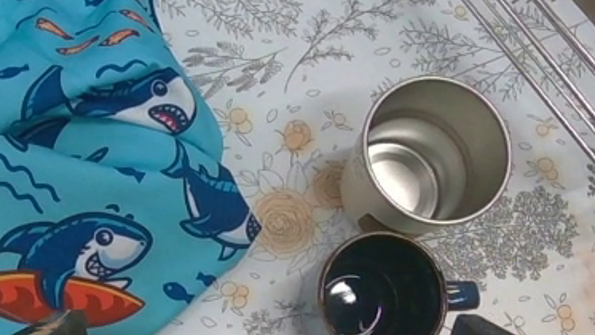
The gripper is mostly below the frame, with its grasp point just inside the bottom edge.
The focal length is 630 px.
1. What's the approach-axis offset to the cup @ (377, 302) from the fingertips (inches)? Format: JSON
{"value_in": 5.1}
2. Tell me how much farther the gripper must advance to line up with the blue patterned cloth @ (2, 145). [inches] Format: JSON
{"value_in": 5.7}
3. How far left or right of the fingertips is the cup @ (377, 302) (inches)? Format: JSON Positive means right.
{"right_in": 2.4}
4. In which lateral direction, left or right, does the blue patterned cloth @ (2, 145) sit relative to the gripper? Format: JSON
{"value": "left"}
